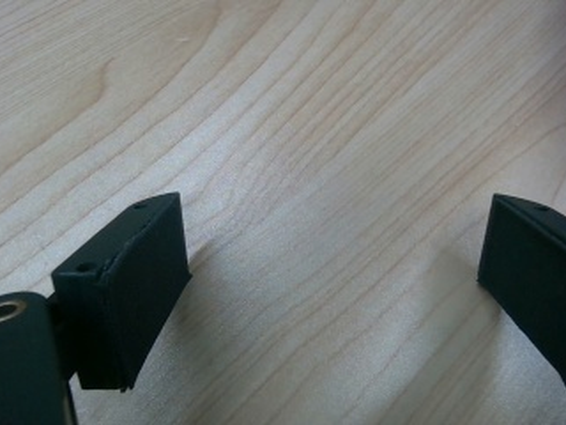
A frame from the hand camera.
- point (294, 227) depth estimate: 109 mm.
- range to point (163, 185): 117 mm.
- point (13, 238) camera depth: 112 mm.
- point (119, 259) camera range: 63 mm.
- distance from camera to point (241, 101): 130 mm.
- distance from point (294, 227) to point (163, 185): 42 mm.
